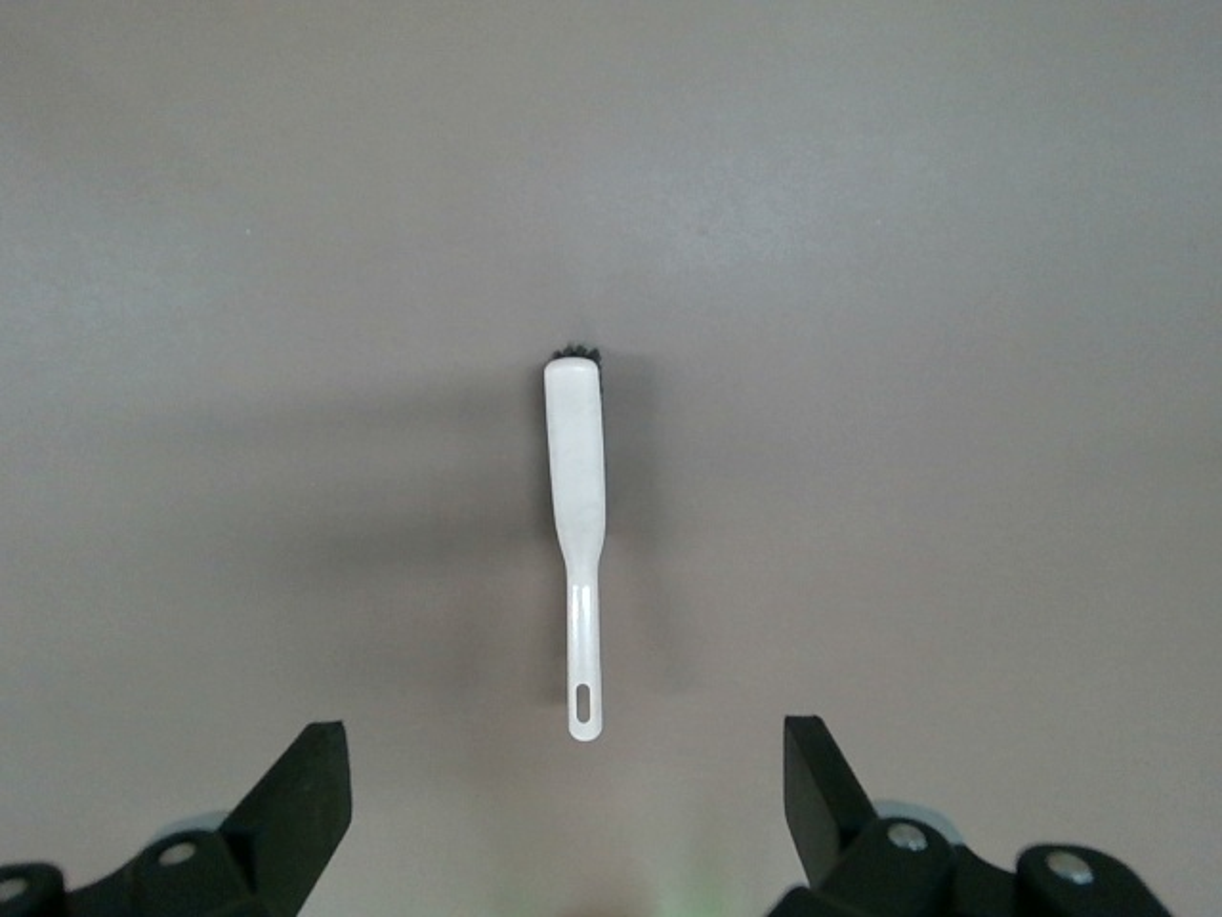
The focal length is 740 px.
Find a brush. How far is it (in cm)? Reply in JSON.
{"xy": [575, 480], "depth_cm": 54.3}
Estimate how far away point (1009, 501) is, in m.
0.575
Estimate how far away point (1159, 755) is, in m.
0.624
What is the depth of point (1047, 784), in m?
0.632
